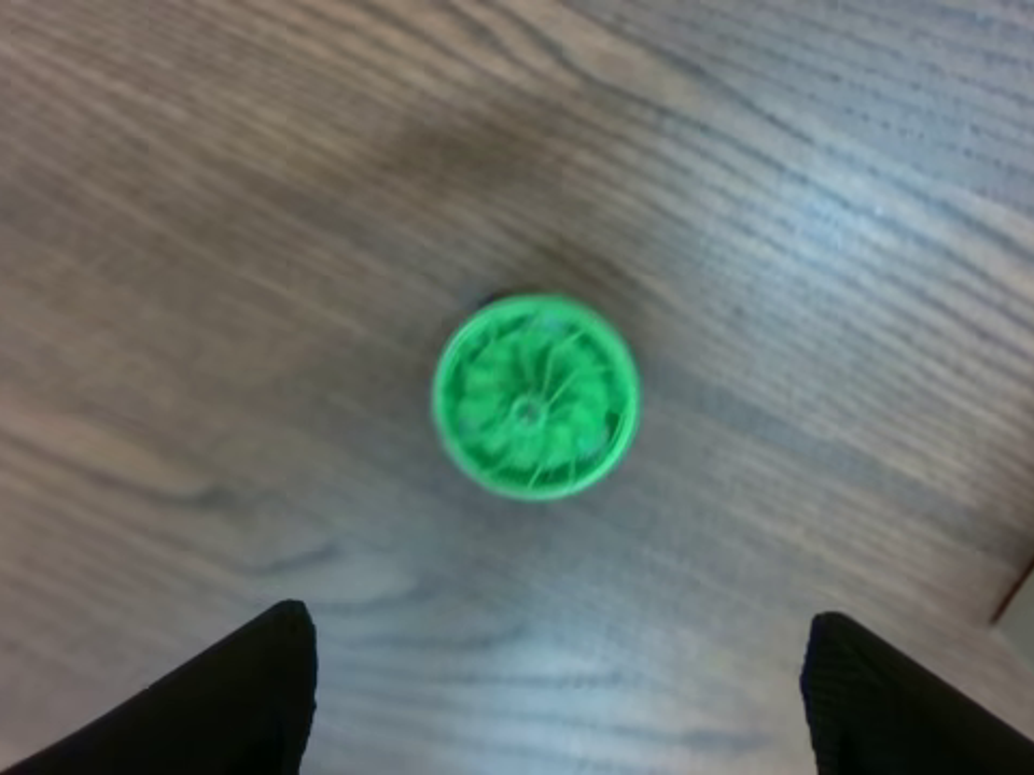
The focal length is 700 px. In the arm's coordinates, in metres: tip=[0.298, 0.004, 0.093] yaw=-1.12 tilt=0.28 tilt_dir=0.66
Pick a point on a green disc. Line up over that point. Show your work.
Green disc: at (535, 384)
Spot straight below the gripper: (579, 470)
Offset right in the image ≈ -0.011 m
Offset up in the image ≈ 0.022 m
Image right, in the arm's axes = (cos(yaw), sin(yaw)) = (cos(-1.12), sin(-1.12)) = (0.436, -0.900)
Image up, in the arm's axes = (-sin(yaw), cos(yaw)) = (0.900, 0.436)
Move = offset right · image right + offset up · image up = -0.011 · (0.436, -0.900) + 0.022 · (0.900, 0.436) = (0.015, 0.019) m
Target = tip + move = (0.298, 0.004) + (0.015, 0.019) = (0.313, 0.023) m
Distance to move = √(0.015² + 0.019²) = 0.024 m
Lined up before moving (within 0.02 m)? 0.024 ≥ 0.02, so no
